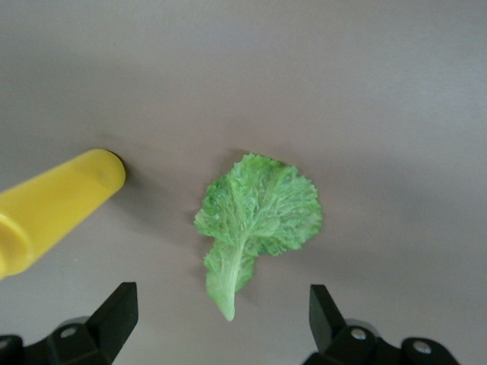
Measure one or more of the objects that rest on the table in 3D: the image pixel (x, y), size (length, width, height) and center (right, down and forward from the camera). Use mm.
green lettuce leaf: [262, 205], [149, 105, 40], [3, 47, 291] mm

